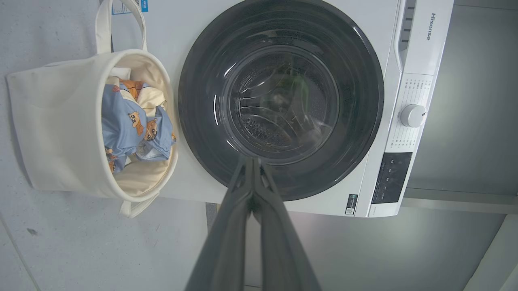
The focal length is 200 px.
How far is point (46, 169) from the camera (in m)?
0.333
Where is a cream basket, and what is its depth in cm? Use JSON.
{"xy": [57, 121], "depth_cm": 31.4}
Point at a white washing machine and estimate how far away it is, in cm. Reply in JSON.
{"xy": [421, 45], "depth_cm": 42.1}
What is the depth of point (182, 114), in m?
0.503
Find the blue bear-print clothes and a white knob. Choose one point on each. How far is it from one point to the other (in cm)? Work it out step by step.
Blue bear-print clothes: pixel (129, 125), depth ≈ 34.7 cm
White knob: pixel (412, 115), depth ≈ 45.4 cm
Gap across the image ≈ 58.8 cm
Depth gap = 45.4 − 34.7 = 10.7 cm
Total distance = √(gap across the image² + depth gap²) = √(58.8² + 10.7²) = 59.8 cm
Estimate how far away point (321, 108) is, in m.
0.491
